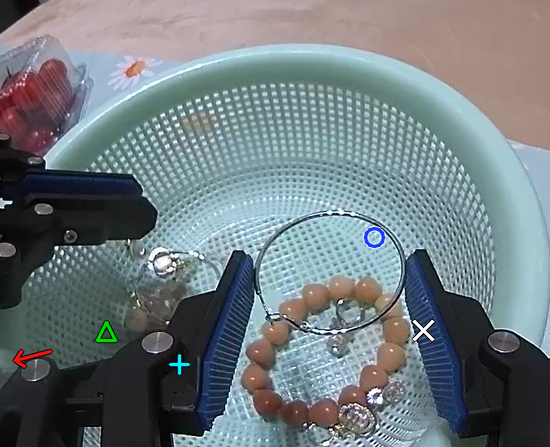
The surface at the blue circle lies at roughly 20.9 centimetres from the camera.
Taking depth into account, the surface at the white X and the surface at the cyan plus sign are 5.8 centimetres apart.
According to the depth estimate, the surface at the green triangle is 18.7 centimetres from the camera.
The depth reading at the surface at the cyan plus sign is 8.2 centimetres.
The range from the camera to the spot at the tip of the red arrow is 12.9 centimetres.
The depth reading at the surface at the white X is 9.9 centimetres.
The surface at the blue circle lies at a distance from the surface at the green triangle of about 14.0 centimetres.
